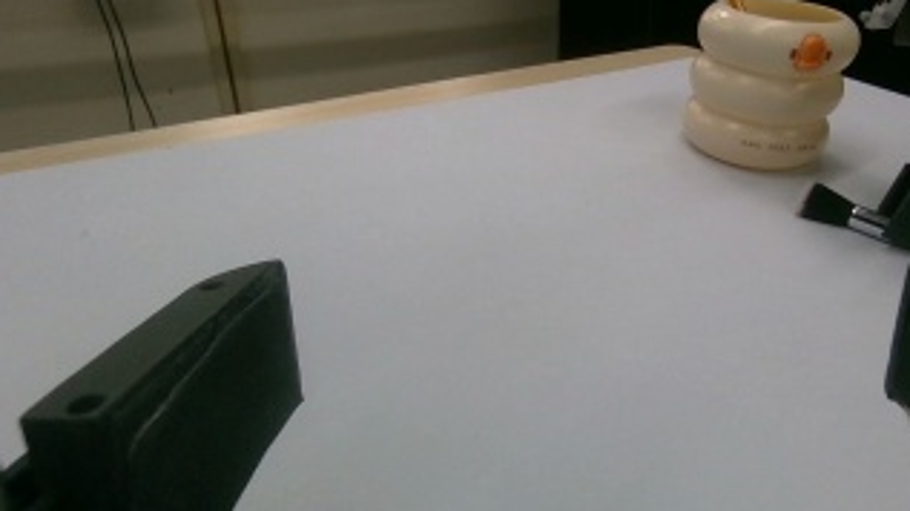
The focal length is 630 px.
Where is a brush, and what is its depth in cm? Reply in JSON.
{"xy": [825, 208], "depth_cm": 36.8}
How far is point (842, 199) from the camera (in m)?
0.37
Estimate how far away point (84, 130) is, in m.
1.28
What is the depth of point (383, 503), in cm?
19.7
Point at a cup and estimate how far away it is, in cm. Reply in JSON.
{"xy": [779, 47], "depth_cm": 37.8}
